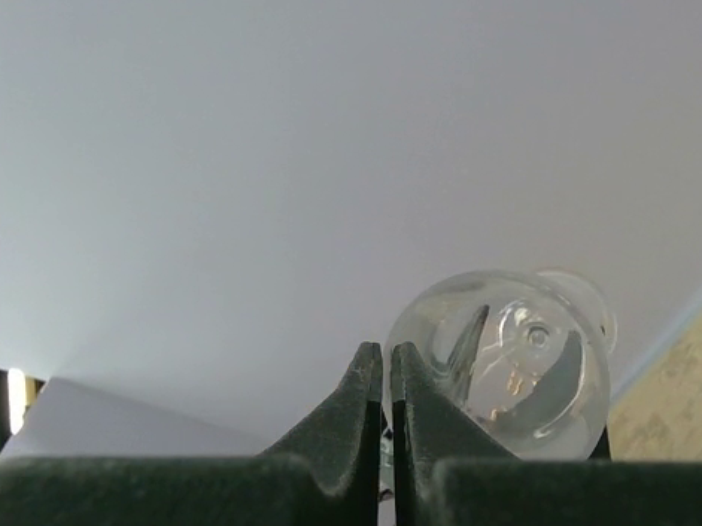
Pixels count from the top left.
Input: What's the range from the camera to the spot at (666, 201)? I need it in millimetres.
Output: 736 mm.
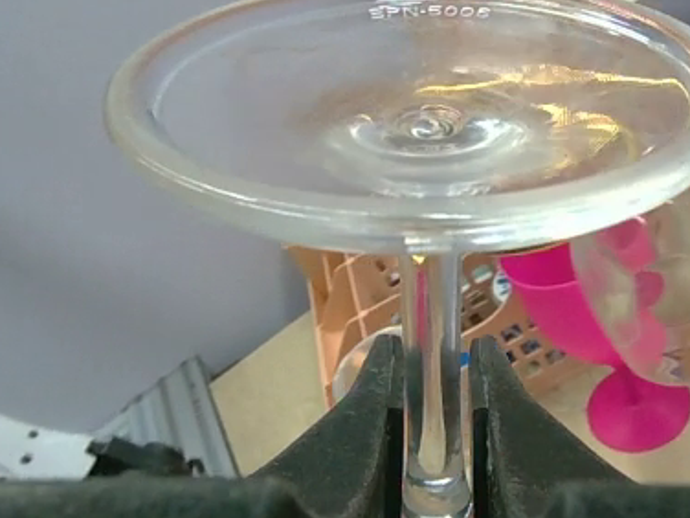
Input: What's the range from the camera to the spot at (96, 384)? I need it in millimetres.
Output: 813 mm.
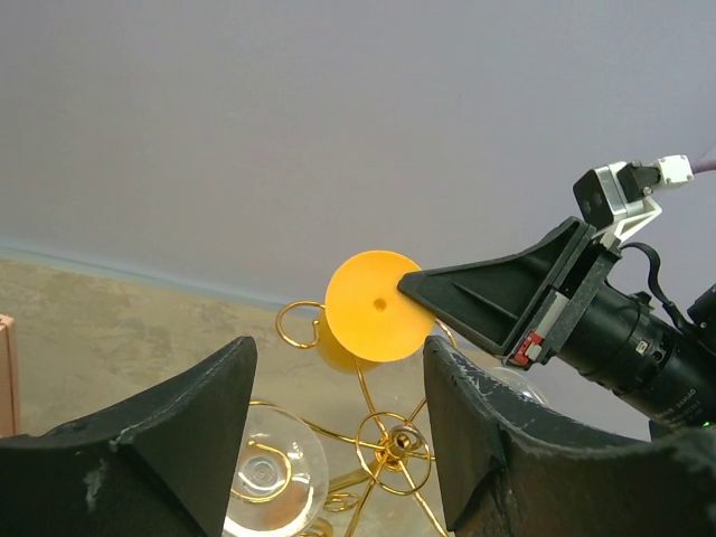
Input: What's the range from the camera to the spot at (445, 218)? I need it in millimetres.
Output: 727 mm.
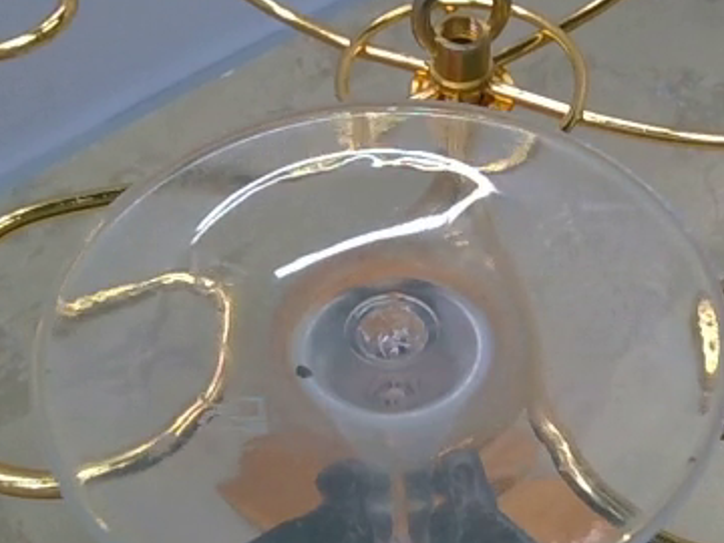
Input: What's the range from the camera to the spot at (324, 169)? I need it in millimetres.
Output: 93 mm.
